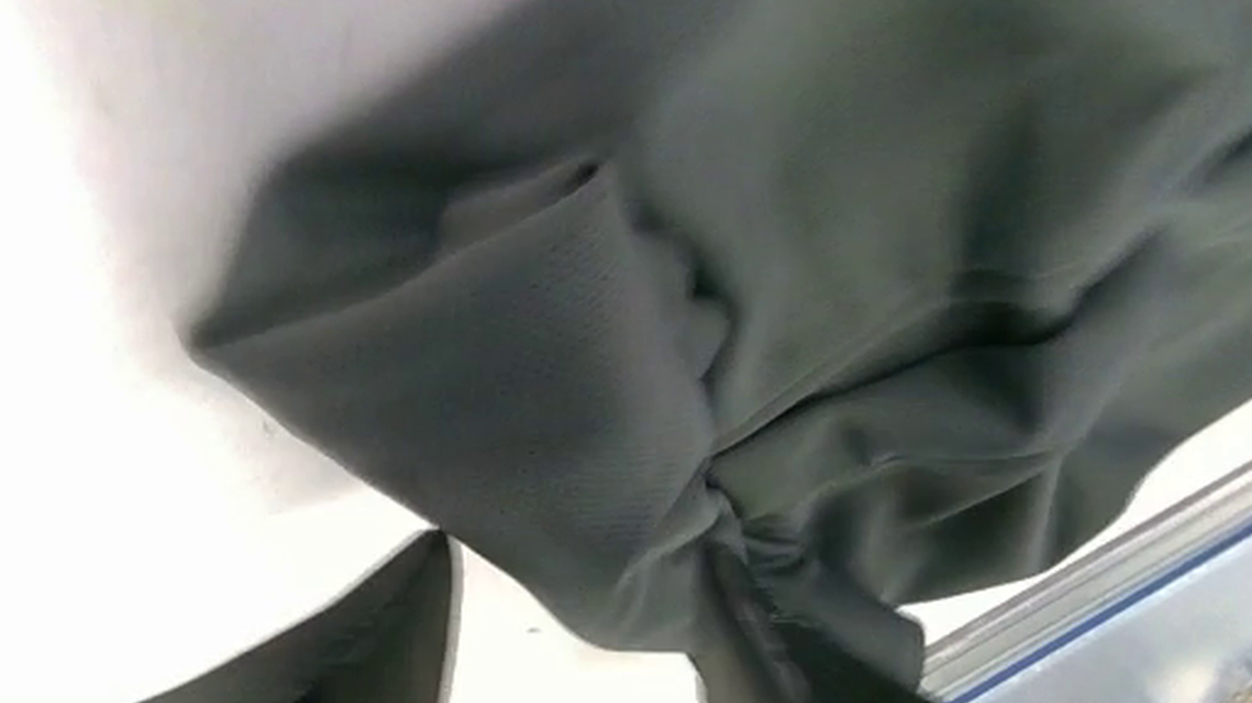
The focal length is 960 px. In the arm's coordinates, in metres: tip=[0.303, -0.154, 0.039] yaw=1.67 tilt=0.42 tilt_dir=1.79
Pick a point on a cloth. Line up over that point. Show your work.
Cloth: pixel (831, 240)
Where the gripper would land: (568, 542)
Error right in the picture ~ 0.058 m
Error up in the picture ~ 0.025 m
Picture right, in the arm's axes = (cos(yaw), sin(yaw)) = (cos(1.67), sin(1.67)) = (-0.099, 0.995)
Picture up, in the arm's axes = (-sin(yaw), cos(yaw)) = (-0.995, -0.099)
Move = error right * picture right + error up * picture up = 0.058 * (-0.099, 0.995) + 0.025 * (-0.995, -0.099) = (-0.031, 0.055) m
Goal = tip + move = (0.303, -0.154) + (-0.031, 0.055) = (0.272, -0.099) m
Length of the move = sqrt((-0.031)**2 + 0.055**2) = 0.063 m
Lined up already (within 0.02 m)? 0.063 >= 0.02, so no
